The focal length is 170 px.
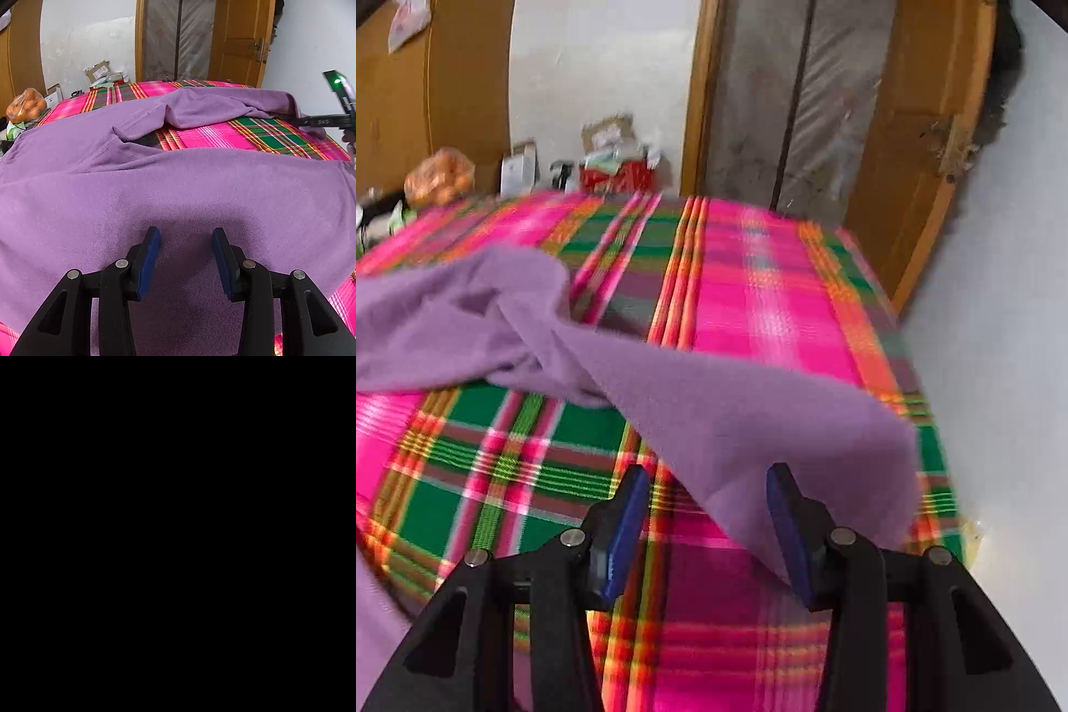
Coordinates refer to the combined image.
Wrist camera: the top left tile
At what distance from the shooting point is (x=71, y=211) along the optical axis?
5.25 inches

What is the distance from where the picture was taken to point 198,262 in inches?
4.26

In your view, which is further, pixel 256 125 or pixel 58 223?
pixel 256 125

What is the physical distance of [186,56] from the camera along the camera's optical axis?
156.8 centimetres

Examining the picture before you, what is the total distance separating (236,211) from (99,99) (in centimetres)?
44.7

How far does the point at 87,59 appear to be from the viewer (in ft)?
3.66

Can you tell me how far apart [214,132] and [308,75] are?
1088mm

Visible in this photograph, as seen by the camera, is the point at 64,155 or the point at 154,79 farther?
the point at 154,79

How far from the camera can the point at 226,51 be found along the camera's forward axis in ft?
3.93

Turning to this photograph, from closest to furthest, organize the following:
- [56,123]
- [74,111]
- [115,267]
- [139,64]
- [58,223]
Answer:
[115,267] < [58,223] < [56,123] < [74,111] < [139,64]

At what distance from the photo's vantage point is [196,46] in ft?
4.91

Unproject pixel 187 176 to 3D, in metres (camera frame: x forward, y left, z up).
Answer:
(0.167, -0.010, 0.001)

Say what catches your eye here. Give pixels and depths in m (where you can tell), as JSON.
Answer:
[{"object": "wooden door", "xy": [240, 41]}, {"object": "purple garment", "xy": [189, 186], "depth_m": 0.159}]

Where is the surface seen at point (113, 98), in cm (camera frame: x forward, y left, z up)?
(38.9, 17.1, 21.0)

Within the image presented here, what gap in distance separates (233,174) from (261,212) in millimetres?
51

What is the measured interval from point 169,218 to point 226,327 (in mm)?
95

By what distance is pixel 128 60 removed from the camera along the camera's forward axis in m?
1.25

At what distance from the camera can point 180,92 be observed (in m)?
0.33
